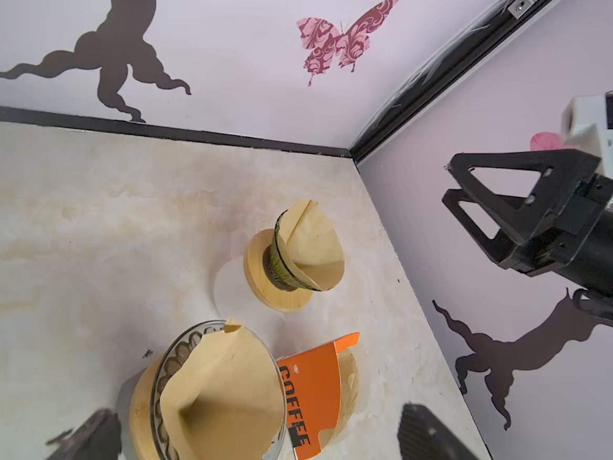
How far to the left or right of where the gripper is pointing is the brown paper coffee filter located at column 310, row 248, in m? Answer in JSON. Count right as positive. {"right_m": 0.07}
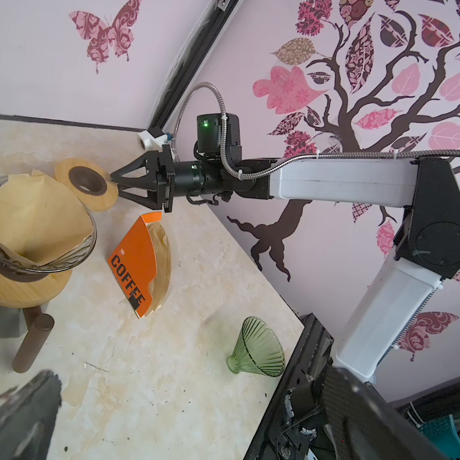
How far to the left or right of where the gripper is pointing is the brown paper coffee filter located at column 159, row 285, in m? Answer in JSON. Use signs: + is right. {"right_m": -0.05}
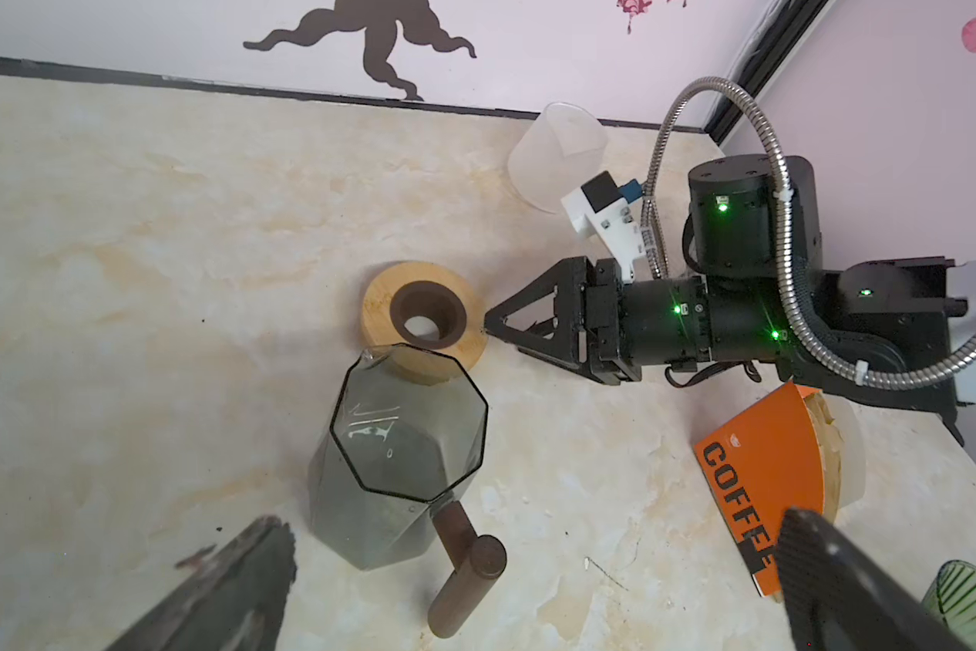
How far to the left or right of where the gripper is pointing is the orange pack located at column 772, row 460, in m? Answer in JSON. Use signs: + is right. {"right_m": 0.18}
